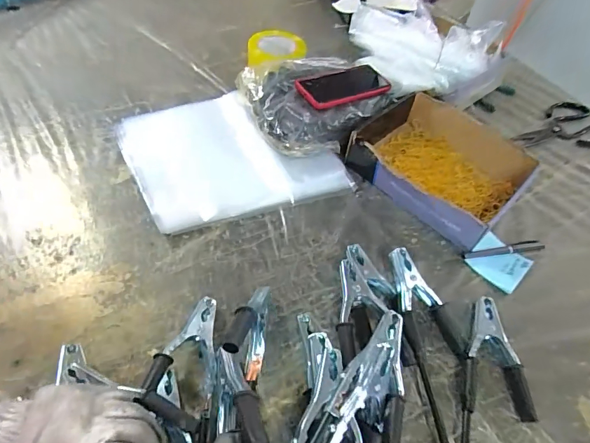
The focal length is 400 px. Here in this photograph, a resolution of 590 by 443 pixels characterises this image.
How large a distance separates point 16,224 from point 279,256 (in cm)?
37.6

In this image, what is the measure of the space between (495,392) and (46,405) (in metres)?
0.47

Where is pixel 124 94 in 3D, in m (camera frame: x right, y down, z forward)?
(-0.328, -0.243, 0.763)

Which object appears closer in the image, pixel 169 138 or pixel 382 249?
pixel 382 249

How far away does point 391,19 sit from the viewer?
31.58 inches

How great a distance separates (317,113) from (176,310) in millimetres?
371

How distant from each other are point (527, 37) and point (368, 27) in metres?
0.68

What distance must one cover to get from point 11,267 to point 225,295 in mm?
286

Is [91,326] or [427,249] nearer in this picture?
[91,326]

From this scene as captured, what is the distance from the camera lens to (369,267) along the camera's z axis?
1.766 feet

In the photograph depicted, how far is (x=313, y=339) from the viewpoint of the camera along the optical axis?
0.46 metres

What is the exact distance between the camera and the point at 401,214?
622 millimetres

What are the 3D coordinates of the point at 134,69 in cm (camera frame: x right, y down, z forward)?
(-32.4, -30.9, 80.3)

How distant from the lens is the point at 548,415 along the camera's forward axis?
0.47 metres

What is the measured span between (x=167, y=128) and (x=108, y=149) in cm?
10.4

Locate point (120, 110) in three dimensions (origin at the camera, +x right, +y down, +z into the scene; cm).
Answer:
(-31.9, -20.3, 72.4)

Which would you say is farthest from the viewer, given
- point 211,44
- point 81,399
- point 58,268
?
point 211,44

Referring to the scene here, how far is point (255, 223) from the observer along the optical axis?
596 millimetres

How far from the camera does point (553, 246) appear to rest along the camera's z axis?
60.5cm

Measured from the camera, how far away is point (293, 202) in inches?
24.49

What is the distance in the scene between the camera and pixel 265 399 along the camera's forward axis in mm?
450

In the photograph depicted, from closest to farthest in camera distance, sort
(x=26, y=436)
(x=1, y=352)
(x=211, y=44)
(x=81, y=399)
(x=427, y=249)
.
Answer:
(x=26, y=436)
(x=81, y=399)
(x=1, y=352)
(x=427, y=249)
(x=211, y=44)

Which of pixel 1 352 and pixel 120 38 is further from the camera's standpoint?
pixel 120 38
